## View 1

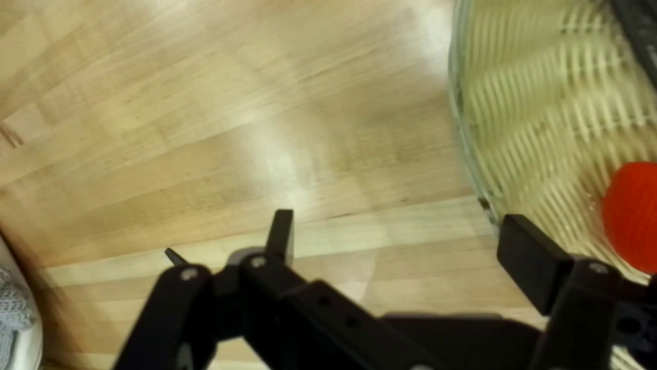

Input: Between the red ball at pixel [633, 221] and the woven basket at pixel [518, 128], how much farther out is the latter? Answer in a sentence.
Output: Depth-wise, the woven basket at pixel [518, 128] exceeds the red ball at pixel [633, 221] by 32 mm.
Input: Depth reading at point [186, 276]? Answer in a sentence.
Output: Point [186, 276] is at a depth of 102 mm.
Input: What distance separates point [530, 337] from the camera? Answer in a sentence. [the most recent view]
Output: Point [530, 337] has a depth from the camera of 88 mm.
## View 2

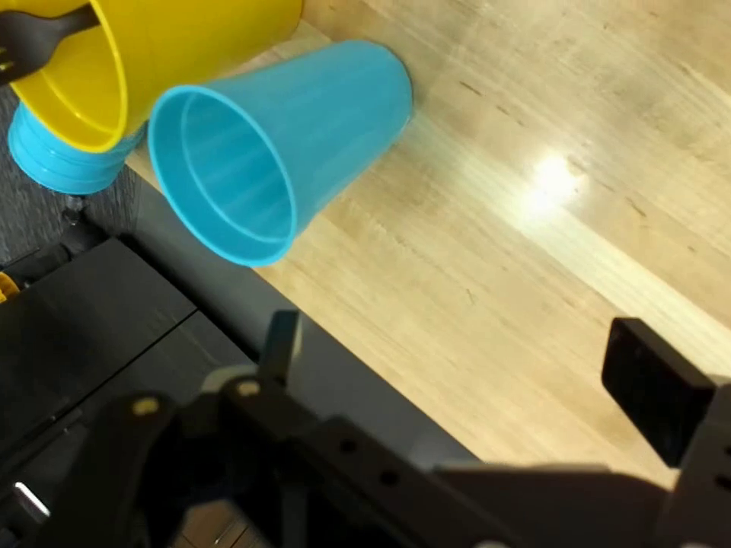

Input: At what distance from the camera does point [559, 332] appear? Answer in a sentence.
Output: Point [559, 332] sits 316 mm from the camera.
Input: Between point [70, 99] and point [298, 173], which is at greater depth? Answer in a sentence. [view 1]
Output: Of the pair point [70, 99] and point [298, 173], the one farther out is point [70, 99].
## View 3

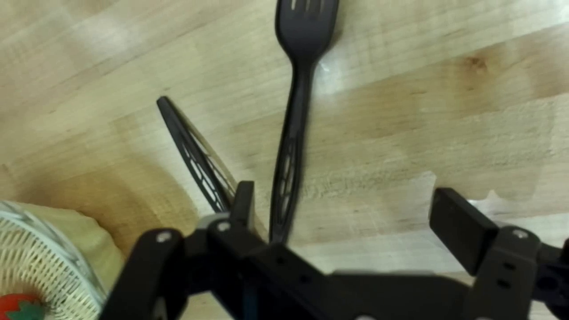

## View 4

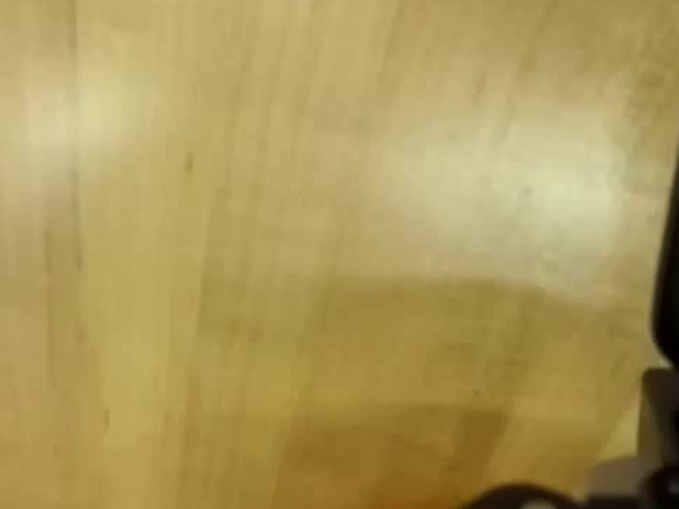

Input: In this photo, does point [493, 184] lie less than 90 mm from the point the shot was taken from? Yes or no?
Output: no
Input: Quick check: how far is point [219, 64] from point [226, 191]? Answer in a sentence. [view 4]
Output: The actual distance between point [219, 64] and point [226, 191] is close to 29 mm.
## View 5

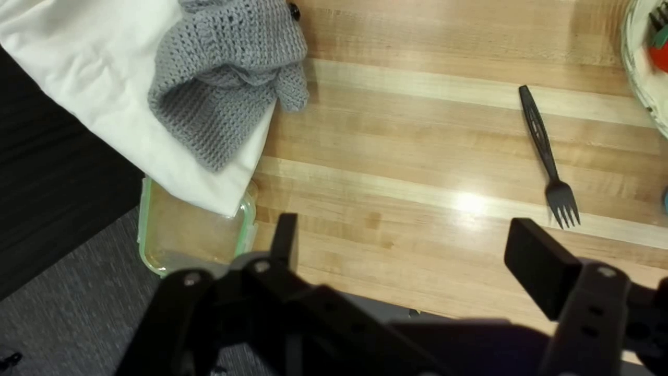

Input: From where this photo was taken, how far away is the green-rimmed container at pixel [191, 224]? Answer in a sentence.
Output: The camera sees the green-rimmed container at pixel [191, 224] at a depth of 522 mm.
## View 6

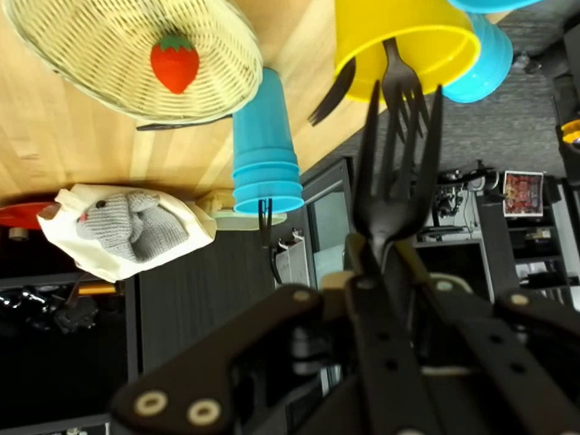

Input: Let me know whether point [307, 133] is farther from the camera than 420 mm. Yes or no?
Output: yes
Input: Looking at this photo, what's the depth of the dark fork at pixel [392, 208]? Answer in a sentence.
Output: In this image, the depth of the dark fork at pixel [392, 208] is roughly 157 mm.
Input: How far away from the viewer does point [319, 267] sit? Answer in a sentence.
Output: Point [319, 267] lies at roughly 4350 mm from the camera.
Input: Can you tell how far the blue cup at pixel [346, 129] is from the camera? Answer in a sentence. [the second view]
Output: The distance from the camera to the blue cup at pixel [346, 129] is 225 mm.
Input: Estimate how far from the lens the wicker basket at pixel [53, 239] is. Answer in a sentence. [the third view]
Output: The z-distance from the camera to the wicker basket at pixel [53, 239] is 182 mm.
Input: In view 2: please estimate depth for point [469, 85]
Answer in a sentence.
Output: The camera is separated from point [469, 85] by 266 mm.
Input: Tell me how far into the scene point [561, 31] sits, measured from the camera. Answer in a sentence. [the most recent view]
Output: Judging by eye, point [561, 31] is 2222 mm from the camera.
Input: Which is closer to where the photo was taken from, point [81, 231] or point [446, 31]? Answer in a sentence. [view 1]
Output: Of point [81, 231] and point [446, 31], the camera is closer to point [446, 31].
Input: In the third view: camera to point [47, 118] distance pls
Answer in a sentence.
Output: Point [47, 118] appears at a camera distance of 217 mm.
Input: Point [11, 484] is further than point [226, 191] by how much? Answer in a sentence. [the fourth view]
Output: Point [11, 484] sits deeper in the scene than point [226, 191], by 87 mm.
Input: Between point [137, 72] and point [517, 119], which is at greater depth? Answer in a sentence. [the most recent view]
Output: Between point [137, 72] and point [517, 119], the greater distance from the camera belongs to point [517, 119].
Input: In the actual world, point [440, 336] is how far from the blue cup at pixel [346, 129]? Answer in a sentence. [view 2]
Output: The estimated distance from the blue cup at pixel [346, 129] to point [440, 336] is 183 mm.
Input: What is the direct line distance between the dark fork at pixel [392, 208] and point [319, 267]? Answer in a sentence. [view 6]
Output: The Euclidean distance from the dark fork at pixel [392, 208] to point [319, 267] measures 4230 mm.
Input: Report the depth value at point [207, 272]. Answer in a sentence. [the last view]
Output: From where the picture was taken, point [207, 272] is about 1315 mm away.
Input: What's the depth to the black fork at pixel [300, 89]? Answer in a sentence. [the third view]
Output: In camera coordinates, the black fork at pixel [300, 89] has a depth of 152 mm.
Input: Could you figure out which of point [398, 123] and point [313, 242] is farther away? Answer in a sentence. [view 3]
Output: Comparing point [398, 123] with point [313, 242], the object at greater depth is point [313, 242].
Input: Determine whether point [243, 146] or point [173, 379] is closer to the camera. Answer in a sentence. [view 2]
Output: When point [243, 146] and point [173, 379] are compared by distance to the camera, the closer is point [243, 146].
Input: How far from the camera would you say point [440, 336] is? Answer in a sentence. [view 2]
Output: Point [440, 336] sits 368 mm from the camera.
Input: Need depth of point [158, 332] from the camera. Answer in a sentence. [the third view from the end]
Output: Relative to the camera, point [158, 332] sits at a depth of 246 mm.
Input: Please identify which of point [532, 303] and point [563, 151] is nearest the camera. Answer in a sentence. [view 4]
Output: Of point [532, 303] and point [563, 151], the lower depth value goes to point [563, 151].
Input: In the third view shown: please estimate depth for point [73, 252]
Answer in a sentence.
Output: Measured from the camera, point [73, 252] is 183 mm away.
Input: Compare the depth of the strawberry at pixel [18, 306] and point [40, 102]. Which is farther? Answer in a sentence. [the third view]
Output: Comparing the strawberry at pixel [18, 306] with point [40, 102], the object at greater depth is the strawberry at pixel [18, 306].
